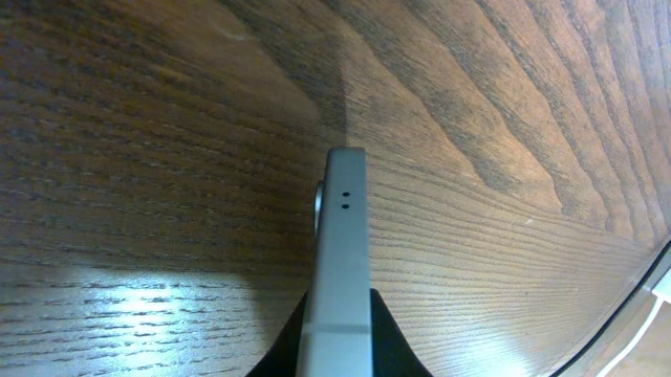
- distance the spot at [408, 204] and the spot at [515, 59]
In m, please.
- 0.055 meters.
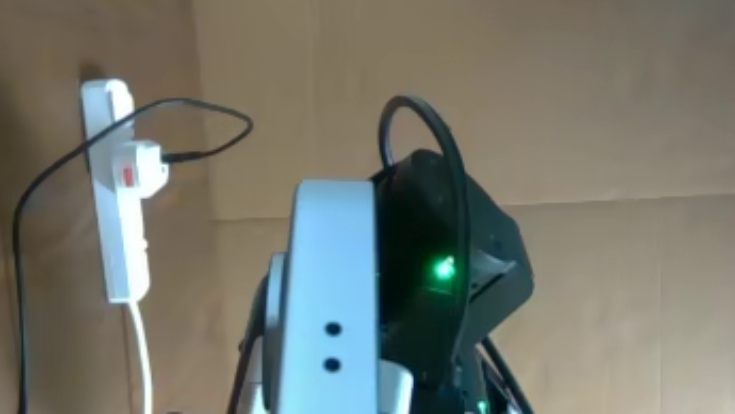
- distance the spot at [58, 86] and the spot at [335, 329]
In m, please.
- 0.543 meters.
